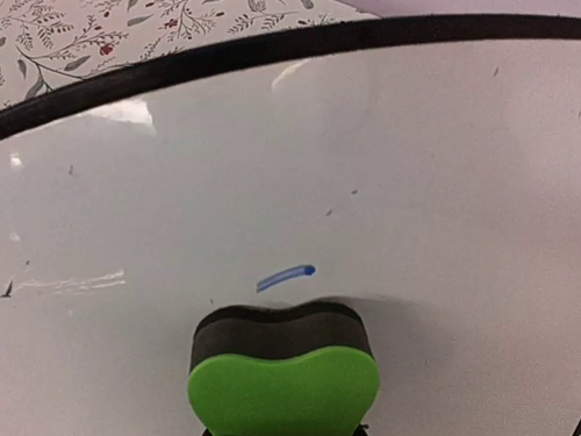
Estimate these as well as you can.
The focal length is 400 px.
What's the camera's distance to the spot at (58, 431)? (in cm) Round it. 9 cm
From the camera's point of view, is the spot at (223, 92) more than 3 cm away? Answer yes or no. yes
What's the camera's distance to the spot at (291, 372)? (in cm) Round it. 7 cm
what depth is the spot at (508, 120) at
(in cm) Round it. 8 cm
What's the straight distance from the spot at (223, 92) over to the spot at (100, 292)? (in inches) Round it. 2 in
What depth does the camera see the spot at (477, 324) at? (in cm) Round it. 10 cm
